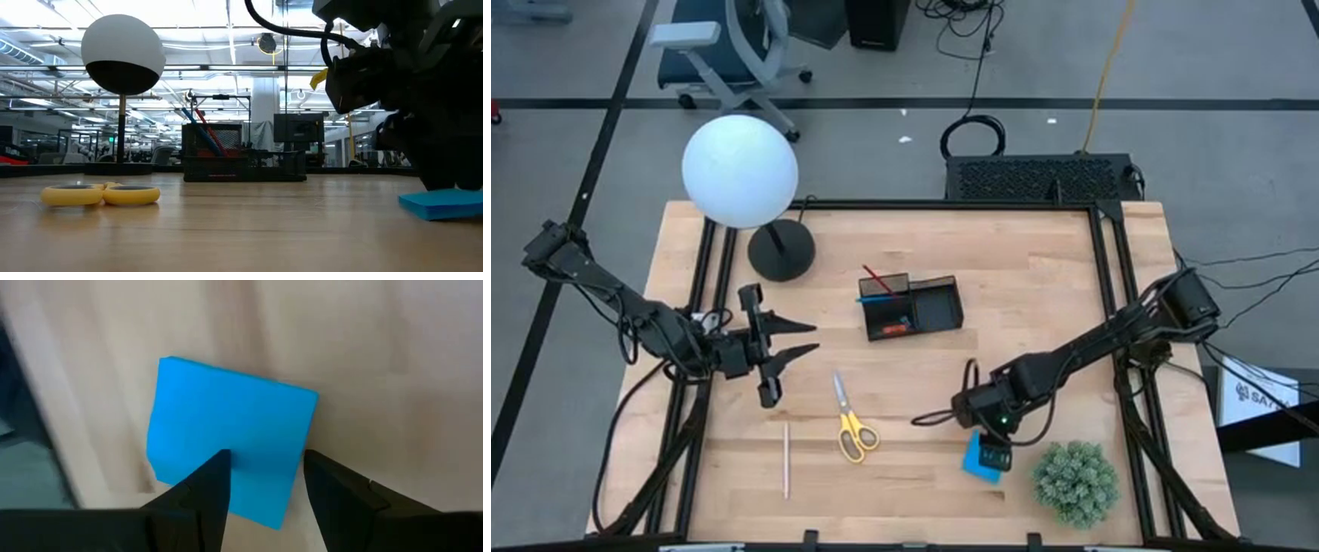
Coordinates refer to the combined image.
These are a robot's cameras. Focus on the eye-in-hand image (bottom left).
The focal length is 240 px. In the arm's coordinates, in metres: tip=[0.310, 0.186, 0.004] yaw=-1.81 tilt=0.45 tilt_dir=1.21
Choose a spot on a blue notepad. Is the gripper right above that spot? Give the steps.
Blue notepad: at (225, 443)
Spot straight below the gripper: (266, 458)
Error right in the image ≈ -0.019 m
Error up in the image ≈ 0.006 m
Image right, in the arm's axes = (cos(yaw), sin(yaw)) = (cos(-1.81), sin(-1.81)) = (-0.237, -0.972)
Image up, in the arm's axes = (-sin(yaw), cos(yaw)) = (0.972, -0.237)
Move = error right · image right + error up · image up = -0.019 · (-0.237, -0.972) + 0.006 · (0.972, -0.237) = (0.010, 0.017) m
Goal = tip + move = (0.310, 0.186) + (0.010, 0.017) = (0.320, 0.203) m
Length of the move = √(0.010² + 0.017²) = 0.01972 m
Lined up (within 0.02 m)? 0.01972 < 0.02, so yes
